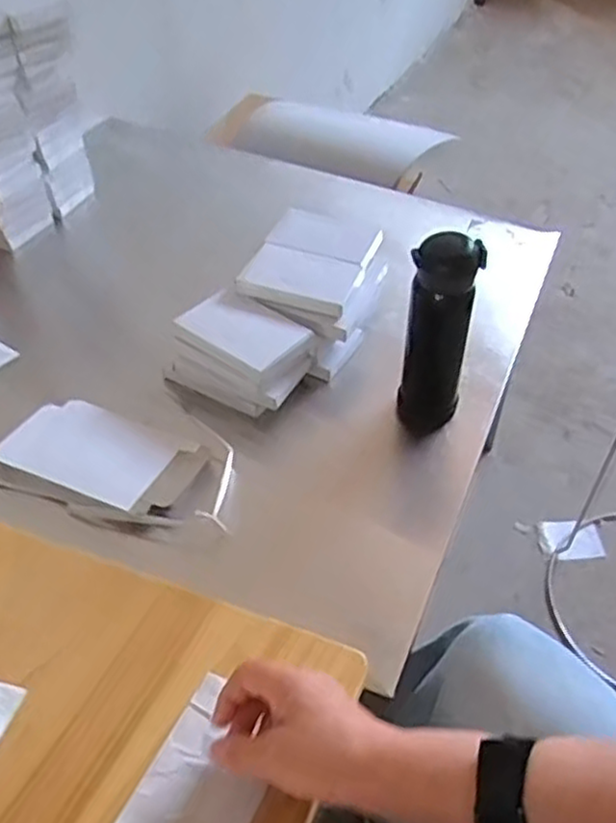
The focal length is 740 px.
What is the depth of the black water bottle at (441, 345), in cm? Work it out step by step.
Edge pixels: (451, 230), (430, 434)
True size ≈ 21.6 cm
Apparent size = √((451 − 430)² + (434 − 230)²) = 205 px
Distance = focal length × true size / apparent size = 740 × 21.6 / 205 = 78.0 cm
